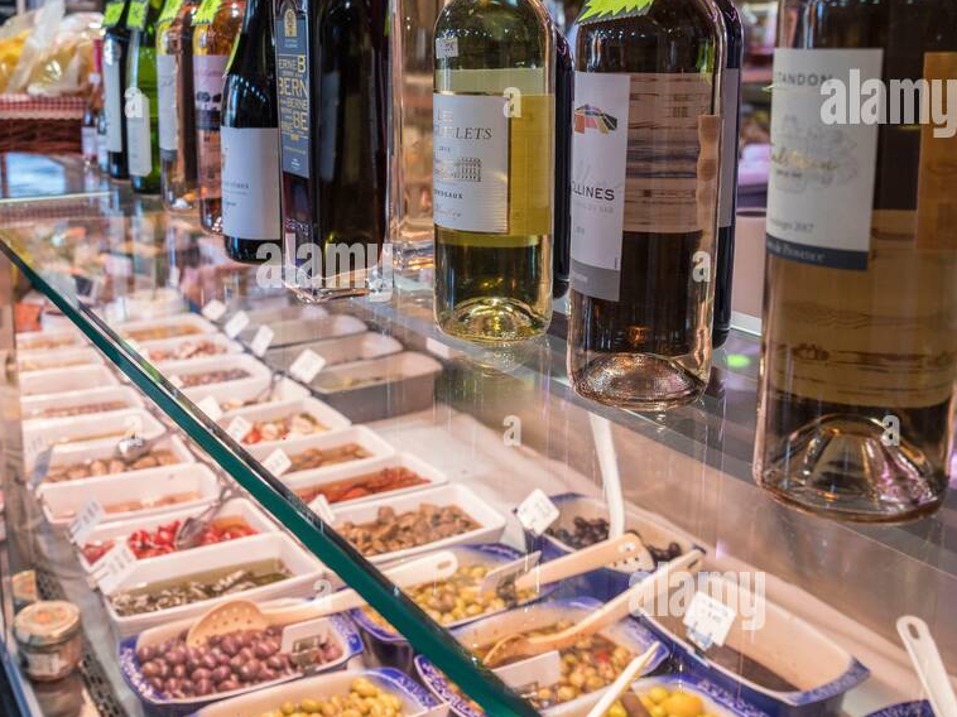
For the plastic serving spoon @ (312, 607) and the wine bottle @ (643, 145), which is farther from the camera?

The plastic serving spoon

